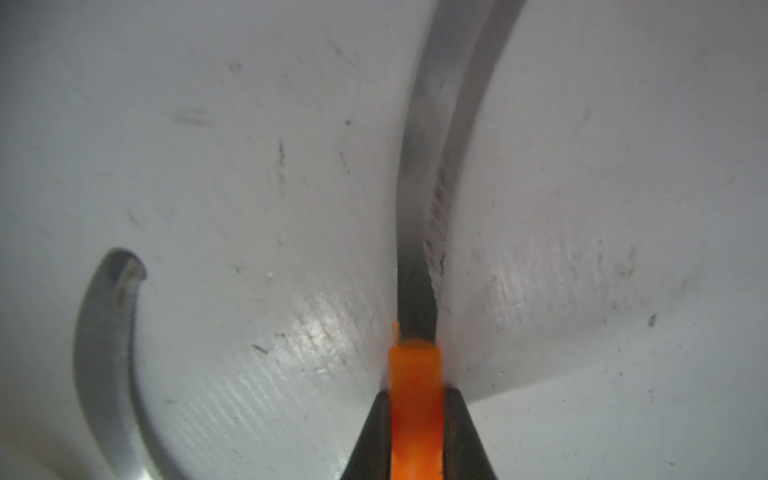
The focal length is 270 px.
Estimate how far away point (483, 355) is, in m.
0.085
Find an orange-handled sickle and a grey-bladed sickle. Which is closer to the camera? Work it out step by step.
Orange-handled sickle: at (414, 355), depth ≈ 7.8 cm
Grey-bladed sickle: at (470, 27), depth ≈ 5.6 cm
Compare the depths: 5.6 < 7.8
Closer: grey-bladed sickle
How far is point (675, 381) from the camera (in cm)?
9.1
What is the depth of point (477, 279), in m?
0.076
